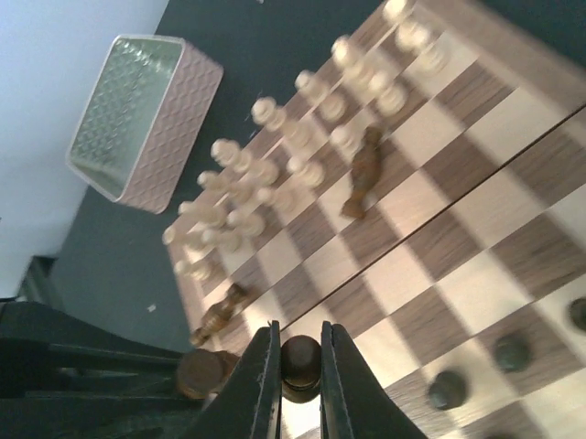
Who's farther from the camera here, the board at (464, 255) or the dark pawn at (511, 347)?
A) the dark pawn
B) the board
B
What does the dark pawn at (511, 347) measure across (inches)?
0.6 inches
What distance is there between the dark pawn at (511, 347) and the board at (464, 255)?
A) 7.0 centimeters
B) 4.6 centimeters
B
